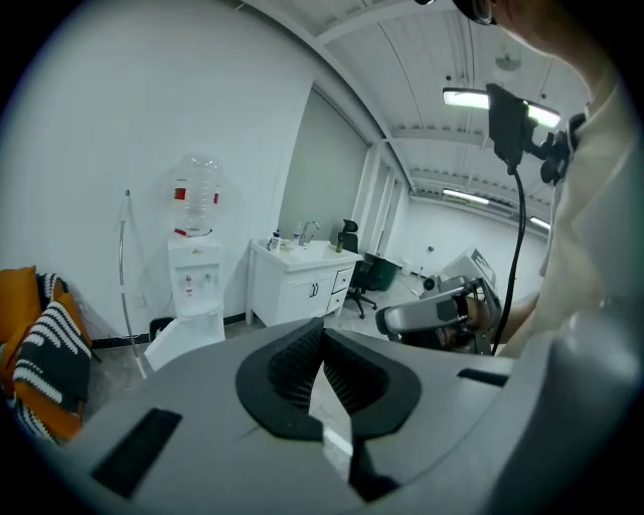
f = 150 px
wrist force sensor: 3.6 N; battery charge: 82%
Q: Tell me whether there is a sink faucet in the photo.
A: Yes, there is a faucet above the white cabinet.
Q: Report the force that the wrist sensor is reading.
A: The wrist force sensor reads 3.6 N.
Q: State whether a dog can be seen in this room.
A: No, no dog is visible.
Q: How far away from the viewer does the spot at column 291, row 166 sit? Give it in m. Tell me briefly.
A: 1.36 m or so.
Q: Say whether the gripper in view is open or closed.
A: I can't tell for sure, because the tips of the jaws aren't clearly visible.
